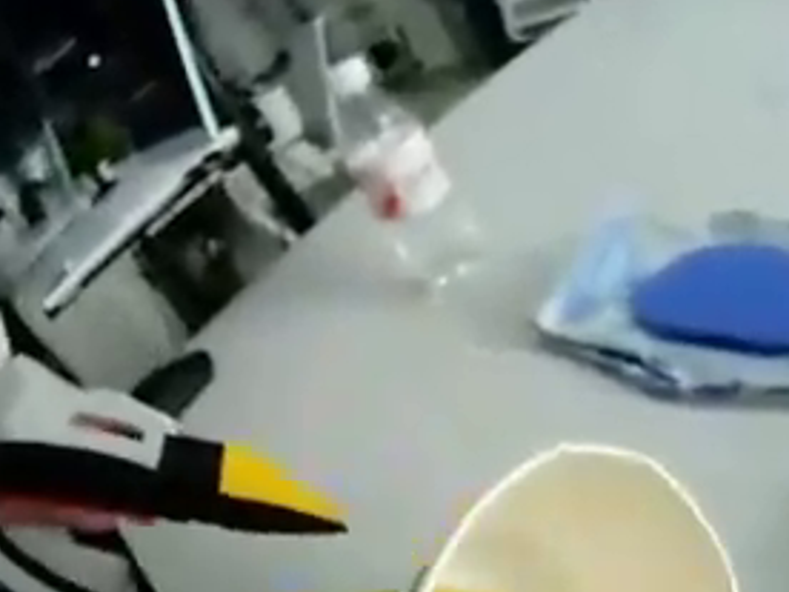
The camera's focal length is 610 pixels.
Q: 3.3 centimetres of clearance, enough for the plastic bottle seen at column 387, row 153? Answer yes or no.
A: no
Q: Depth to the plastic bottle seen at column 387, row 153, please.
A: 38.8 centimetres
